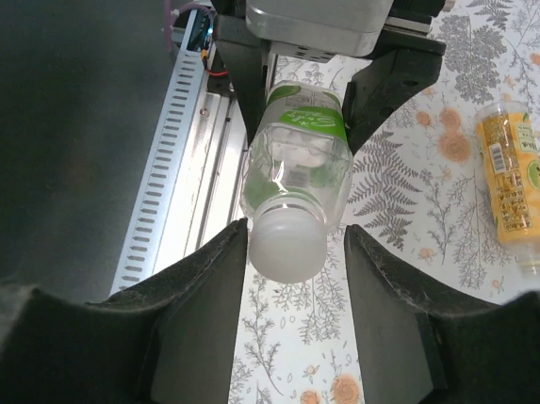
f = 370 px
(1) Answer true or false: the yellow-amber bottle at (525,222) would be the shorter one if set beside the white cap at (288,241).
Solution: False
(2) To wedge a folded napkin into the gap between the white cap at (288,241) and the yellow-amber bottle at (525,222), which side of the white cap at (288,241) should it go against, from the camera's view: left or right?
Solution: Right
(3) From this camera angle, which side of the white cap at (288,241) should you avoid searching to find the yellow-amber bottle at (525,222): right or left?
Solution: Left
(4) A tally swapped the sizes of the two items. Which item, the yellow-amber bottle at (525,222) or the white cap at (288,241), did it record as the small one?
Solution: The yellow-amber bottle
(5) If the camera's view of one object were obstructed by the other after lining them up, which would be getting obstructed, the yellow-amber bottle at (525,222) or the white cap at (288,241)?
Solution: The yellow-amber bottle
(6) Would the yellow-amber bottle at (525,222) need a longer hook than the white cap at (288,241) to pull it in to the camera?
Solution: Yes
